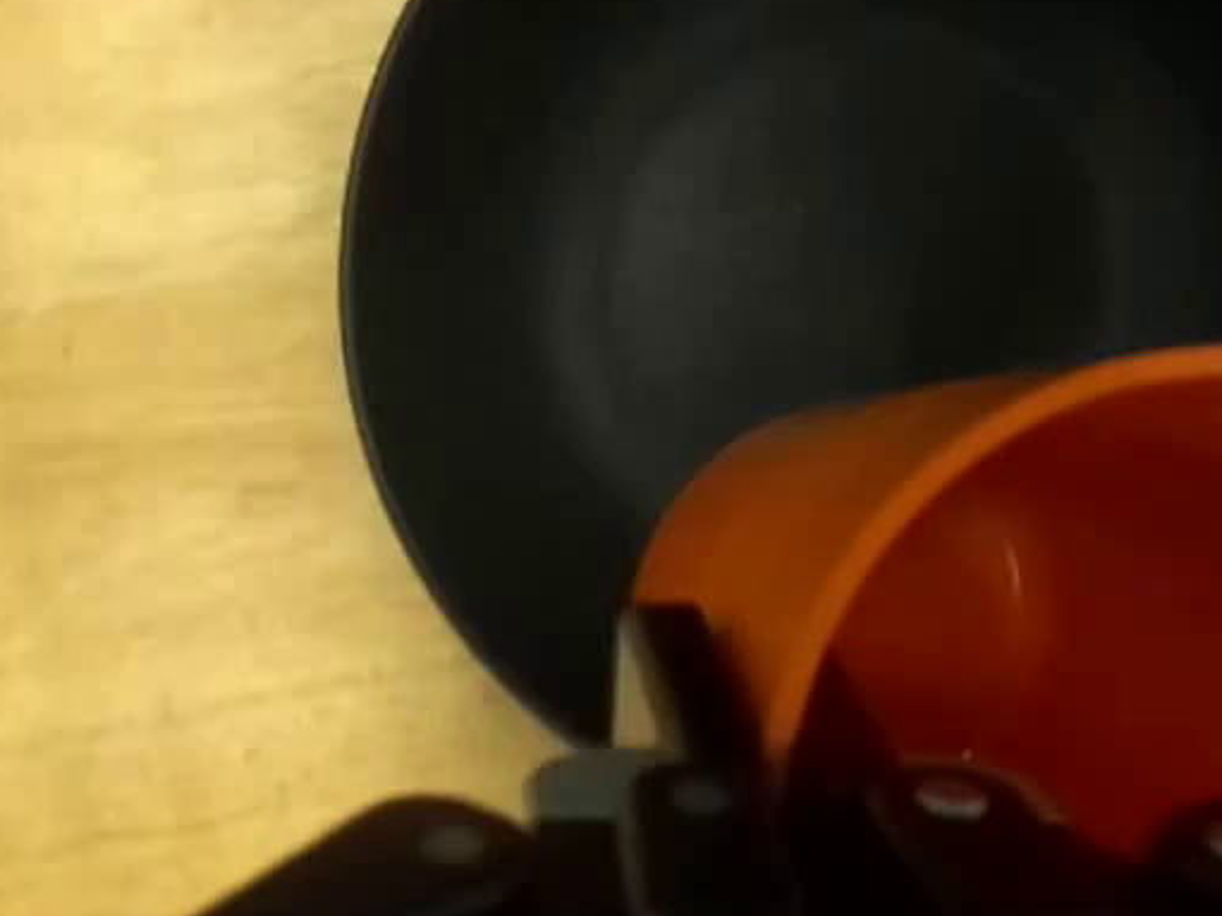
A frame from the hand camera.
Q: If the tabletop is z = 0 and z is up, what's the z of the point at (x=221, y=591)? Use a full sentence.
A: The point at (x=221, y=591) is 0.0cm above the tabletop.
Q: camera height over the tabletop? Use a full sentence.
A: The lens's height over the tabletop is 34.0cm.
